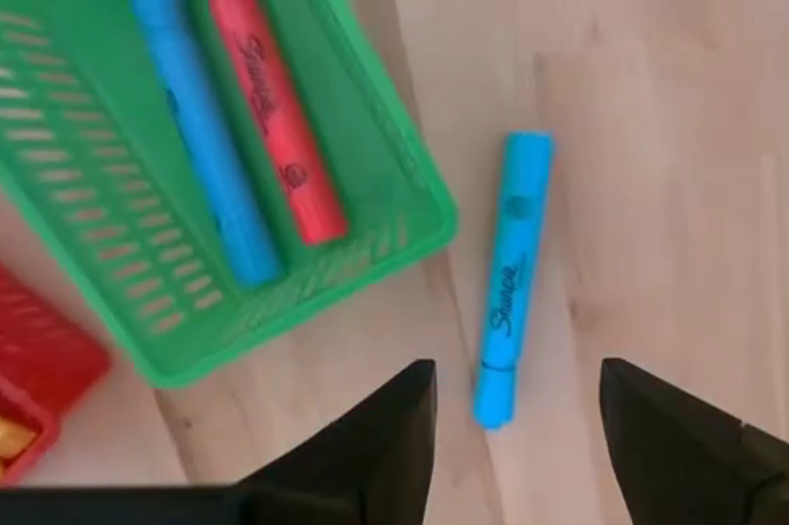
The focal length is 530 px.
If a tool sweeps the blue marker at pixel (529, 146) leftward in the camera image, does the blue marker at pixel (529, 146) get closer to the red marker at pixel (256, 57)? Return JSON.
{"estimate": "yes"}

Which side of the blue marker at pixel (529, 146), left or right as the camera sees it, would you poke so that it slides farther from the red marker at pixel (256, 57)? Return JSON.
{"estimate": "left"}

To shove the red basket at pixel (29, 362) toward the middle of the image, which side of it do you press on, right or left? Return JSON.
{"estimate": "left"}

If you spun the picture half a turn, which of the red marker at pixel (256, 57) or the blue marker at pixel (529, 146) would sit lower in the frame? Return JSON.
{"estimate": "the red marker"}

